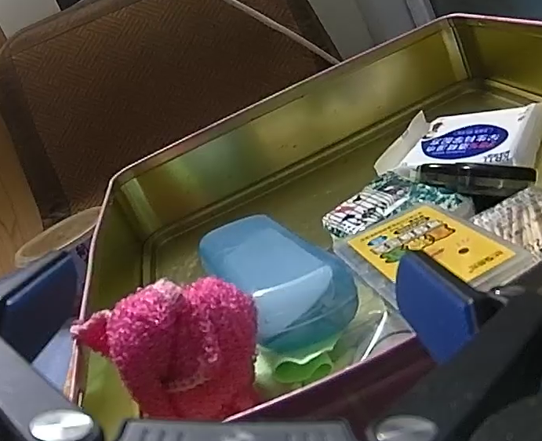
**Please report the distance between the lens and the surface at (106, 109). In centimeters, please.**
61.8

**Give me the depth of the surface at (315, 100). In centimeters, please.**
44.7

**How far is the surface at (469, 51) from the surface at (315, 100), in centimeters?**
13.2

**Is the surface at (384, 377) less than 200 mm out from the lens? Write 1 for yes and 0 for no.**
1

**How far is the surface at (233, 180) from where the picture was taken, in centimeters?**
45.9

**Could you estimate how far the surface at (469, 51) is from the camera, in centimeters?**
43.3

